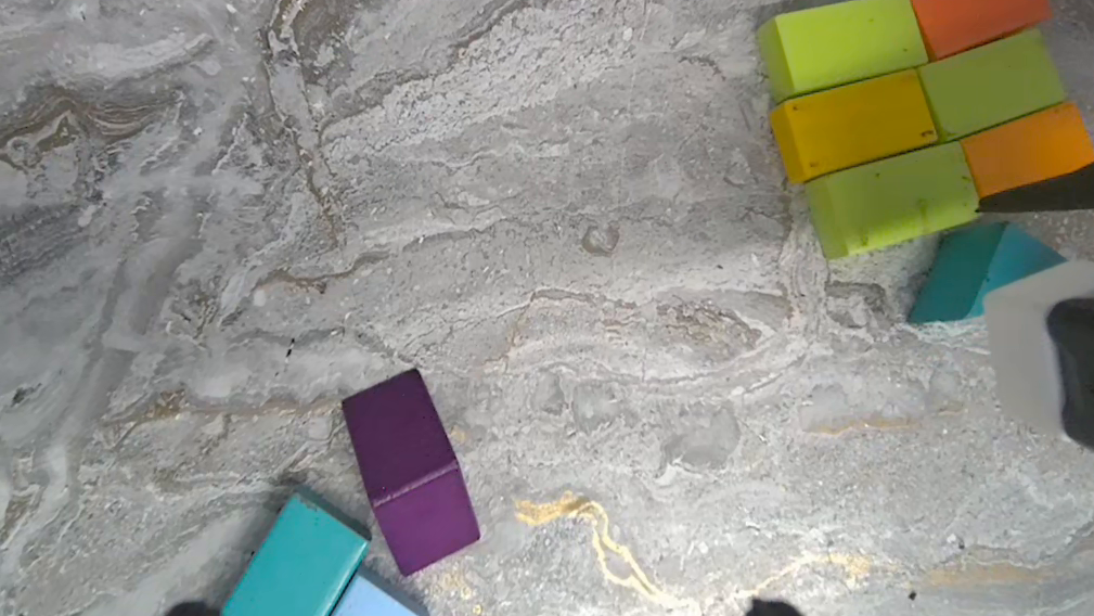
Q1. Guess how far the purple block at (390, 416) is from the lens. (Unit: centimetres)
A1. 24 centimetres.

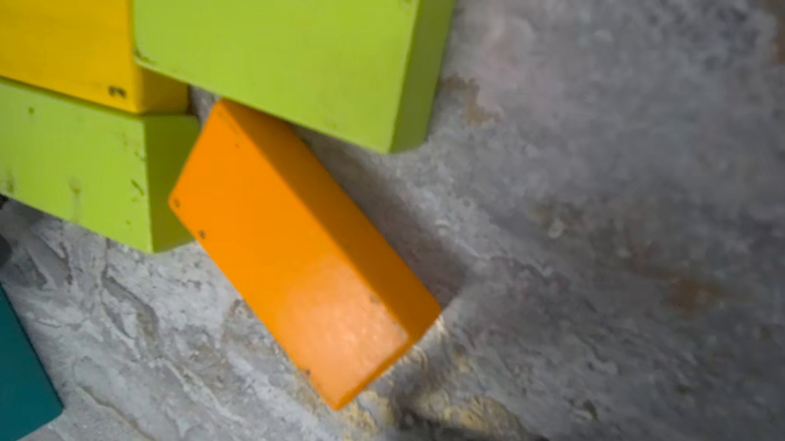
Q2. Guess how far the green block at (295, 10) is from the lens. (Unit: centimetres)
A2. 7 centimetres.

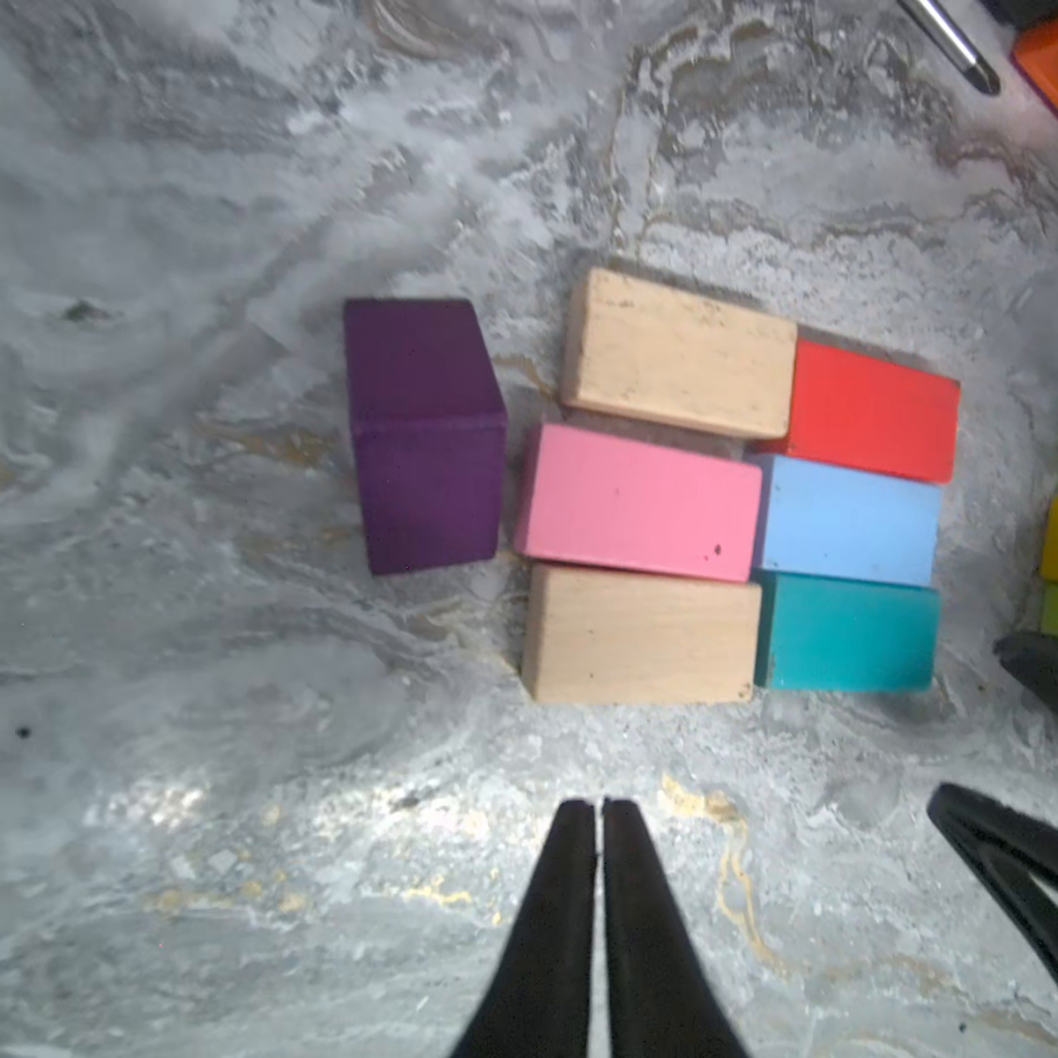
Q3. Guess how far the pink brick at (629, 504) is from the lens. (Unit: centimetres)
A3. 14 centimetres.

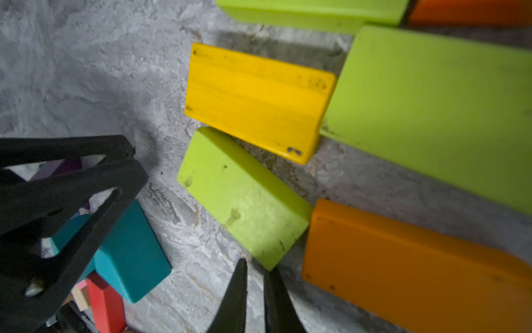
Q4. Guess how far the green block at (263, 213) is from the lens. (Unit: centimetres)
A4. 8 centimetres.

